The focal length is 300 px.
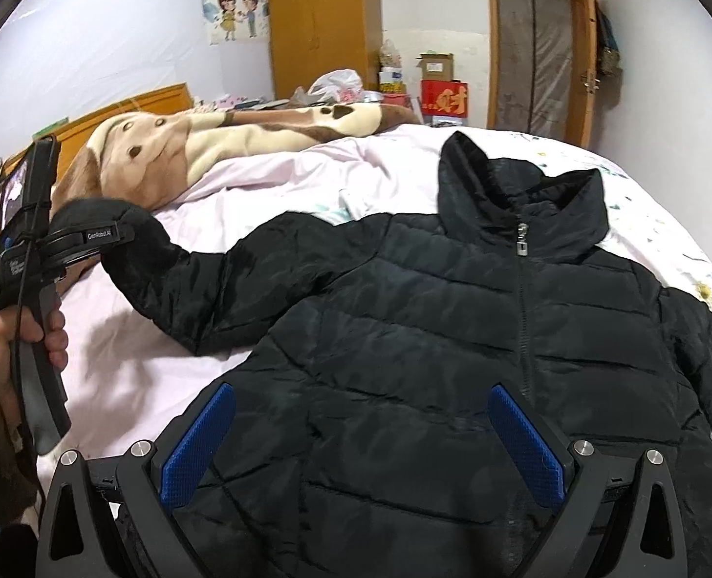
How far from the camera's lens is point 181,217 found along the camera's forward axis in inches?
22.67

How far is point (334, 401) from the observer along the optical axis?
0.206 meters

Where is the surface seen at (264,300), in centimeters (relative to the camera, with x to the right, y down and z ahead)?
(-9.3, 1.1, 29.5)

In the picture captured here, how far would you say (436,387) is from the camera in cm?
21.0

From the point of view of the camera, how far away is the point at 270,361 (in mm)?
245

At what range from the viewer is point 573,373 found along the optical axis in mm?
201

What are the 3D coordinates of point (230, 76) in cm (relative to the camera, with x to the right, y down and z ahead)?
(-87.8, -149.6, 159.2)

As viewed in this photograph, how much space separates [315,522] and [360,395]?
0.322 ft

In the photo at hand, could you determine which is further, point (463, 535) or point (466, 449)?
point (466, 449)

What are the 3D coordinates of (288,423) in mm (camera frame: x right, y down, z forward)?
(-48, 93, 191)

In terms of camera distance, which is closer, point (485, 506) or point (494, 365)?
point (485, 506)

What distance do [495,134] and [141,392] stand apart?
121.8 centimetres

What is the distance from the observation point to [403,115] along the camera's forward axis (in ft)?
3.215

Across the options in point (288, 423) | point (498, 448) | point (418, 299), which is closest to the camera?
point (498, 448)

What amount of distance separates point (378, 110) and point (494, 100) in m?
1.896

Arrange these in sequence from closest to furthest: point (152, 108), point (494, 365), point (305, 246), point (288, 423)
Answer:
1. point (288, 423)
2. point (494, 365)
3. point (305, 246)
4. point (152, 108)

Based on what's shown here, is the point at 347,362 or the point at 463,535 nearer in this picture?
the point at 463,535

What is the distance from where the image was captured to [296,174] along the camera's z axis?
0.630m

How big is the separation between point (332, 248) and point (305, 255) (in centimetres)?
3.2

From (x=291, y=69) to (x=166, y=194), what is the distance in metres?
2.023

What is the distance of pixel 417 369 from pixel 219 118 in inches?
34.05

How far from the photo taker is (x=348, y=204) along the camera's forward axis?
48.4 centimetres

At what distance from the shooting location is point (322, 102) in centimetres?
168.9
